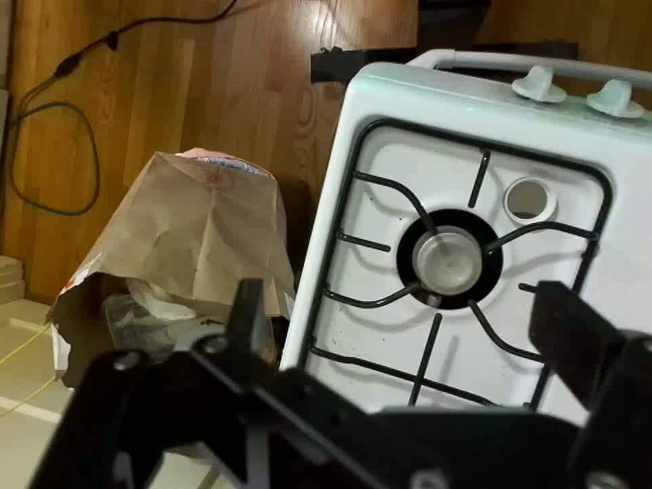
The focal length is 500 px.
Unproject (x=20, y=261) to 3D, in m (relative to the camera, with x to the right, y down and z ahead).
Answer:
(-1.047, 0.057, 1.655)

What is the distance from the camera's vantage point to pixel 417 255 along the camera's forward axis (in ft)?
1.603

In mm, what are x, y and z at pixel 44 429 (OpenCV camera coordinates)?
(-585, 385, 1007)

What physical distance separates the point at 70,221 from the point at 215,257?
1188 mm

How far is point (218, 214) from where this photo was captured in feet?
2.383

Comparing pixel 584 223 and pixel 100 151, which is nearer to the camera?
pixel 584 223

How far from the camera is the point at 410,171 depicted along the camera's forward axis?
48.7 cm

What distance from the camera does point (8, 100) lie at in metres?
1.581

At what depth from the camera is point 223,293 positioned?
23.84 inches

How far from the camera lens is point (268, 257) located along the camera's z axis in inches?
28.40

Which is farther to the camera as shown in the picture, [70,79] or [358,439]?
[70,79]

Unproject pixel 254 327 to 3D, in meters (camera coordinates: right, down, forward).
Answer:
(-0.019, 0.022, 0.128)

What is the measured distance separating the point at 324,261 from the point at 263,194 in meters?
0.391

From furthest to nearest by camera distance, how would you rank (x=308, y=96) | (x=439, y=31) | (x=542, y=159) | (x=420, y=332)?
1. (x=308, y=96)
2. (x=439, y=31)
3. (x=420, y=332)
4. (x=542, y=159)

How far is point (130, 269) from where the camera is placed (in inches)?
22.02

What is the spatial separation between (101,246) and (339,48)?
2.971 feet

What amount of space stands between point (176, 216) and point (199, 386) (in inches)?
23.47

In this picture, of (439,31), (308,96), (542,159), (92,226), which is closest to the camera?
(542,159)

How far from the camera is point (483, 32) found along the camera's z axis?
127.4cm

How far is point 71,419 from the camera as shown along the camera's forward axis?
0.291ft

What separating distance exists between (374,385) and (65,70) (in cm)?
149.5

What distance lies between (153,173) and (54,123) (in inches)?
40.23

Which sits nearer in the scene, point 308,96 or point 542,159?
point 542,159
